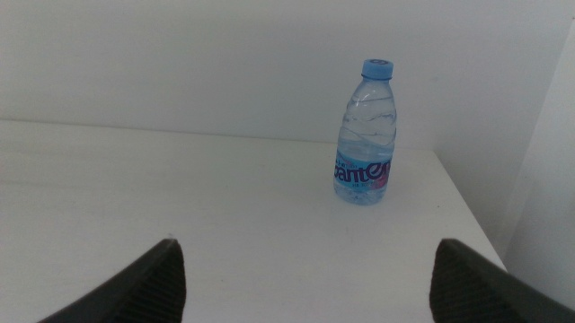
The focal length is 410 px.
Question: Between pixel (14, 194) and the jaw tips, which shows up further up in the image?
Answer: Pixel (14, 194)

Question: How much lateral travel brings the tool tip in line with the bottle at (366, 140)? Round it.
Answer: 8 cm to the right

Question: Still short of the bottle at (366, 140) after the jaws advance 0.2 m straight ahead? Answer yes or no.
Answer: Yes

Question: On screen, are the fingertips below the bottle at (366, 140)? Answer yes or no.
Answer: Yes

